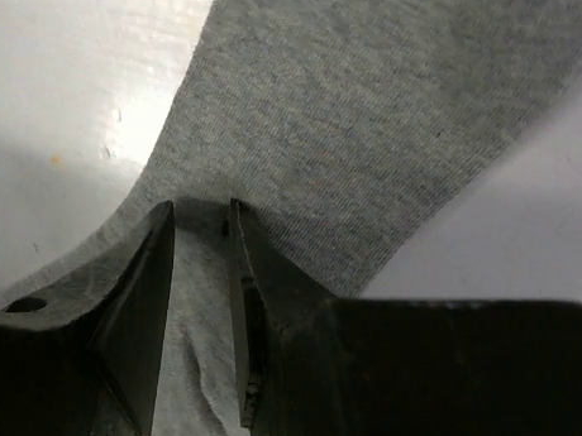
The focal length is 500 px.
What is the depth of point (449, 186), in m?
0.13
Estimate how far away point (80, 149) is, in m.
0.17
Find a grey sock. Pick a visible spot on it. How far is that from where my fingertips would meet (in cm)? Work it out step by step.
Where the fingertips would meet: pixel (200, 217), depth ≈ 14.9 cm
Grey sock: pixel (414, 0), depth ≈ 11.4 cm
Ahead = object depth − fingertip depth = 11.4 − 14.9 = -3.5 cm
Right of the fingertips ≈ 5.1 cm
Down from the fingertips ≈ -5.4 cm
Total distance = √(ahead² + right² + down²) = √((-3.5)² + 5.1² + (-5.4)²) = 8.2 cm
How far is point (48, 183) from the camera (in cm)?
17.6
